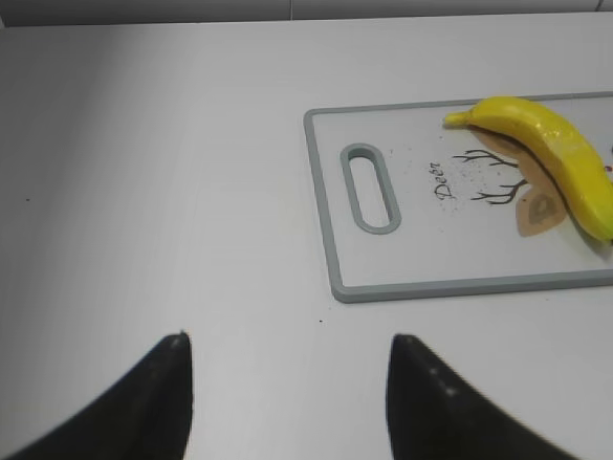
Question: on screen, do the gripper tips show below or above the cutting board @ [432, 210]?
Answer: The gripper tips appear below the cutting board @ [432, 210] in the photo.

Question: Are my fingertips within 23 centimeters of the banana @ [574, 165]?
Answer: no

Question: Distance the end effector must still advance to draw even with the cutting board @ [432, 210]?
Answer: I'd say 0.320 meters.

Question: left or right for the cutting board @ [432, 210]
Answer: Right.

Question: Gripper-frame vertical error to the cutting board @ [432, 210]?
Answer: Go 0.060 meters down.

